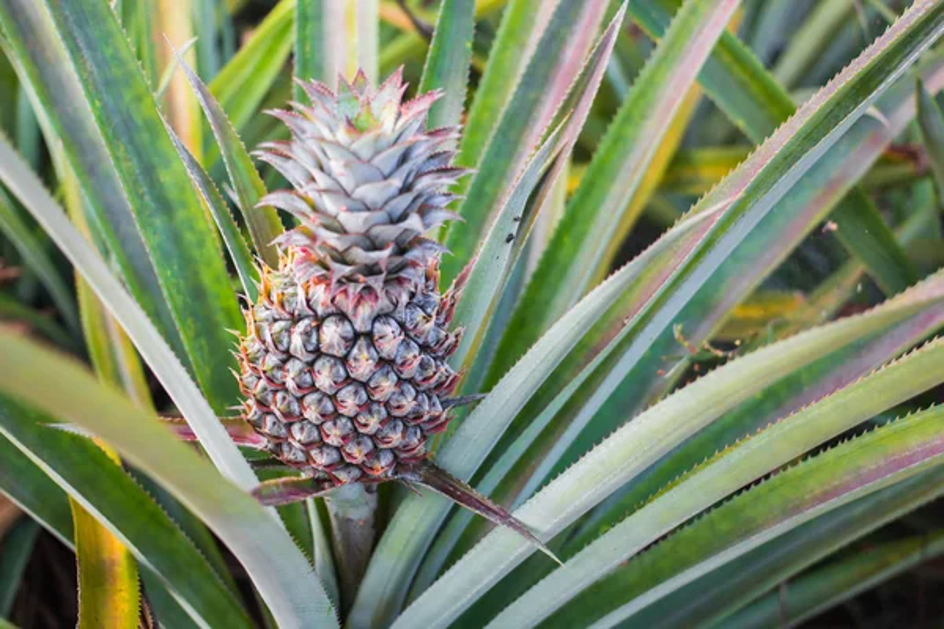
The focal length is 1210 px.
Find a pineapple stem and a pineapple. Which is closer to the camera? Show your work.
Pineapple stem: pixel (351, 535), depth: about 72.0 cm
Pineapple: pixel (356, 288), depth: about 62.2 cm
Comparison: 62.2 < 72.0
Closer to the camera: pineapple
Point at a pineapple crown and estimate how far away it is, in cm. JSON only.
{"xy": [364, 183], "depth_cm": 62.0}
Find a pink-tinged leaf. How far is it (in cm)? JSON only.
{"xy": [239, 172], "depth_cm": 70.6}
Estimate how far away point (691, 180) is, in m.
1.051
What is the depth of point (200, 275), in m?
0.745
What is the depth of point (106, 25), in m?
0.704
